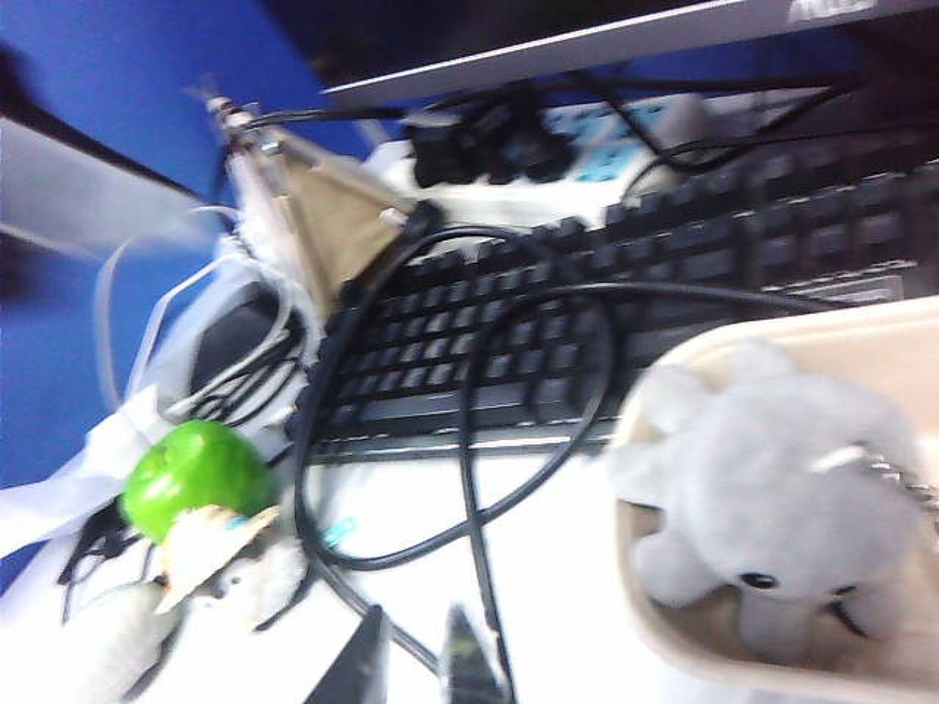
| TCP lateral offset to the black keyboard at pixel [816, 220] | Right by 15 centimeters |
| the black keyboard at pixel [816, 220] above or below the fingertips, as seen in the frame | Above |
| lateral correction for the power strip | Right by 9 centimeters |
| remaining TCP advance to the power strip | 36 centimeters |
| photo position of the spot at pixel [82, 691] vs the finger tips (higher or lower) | Lower |
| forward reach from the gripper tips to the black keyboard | 21 centimeters |
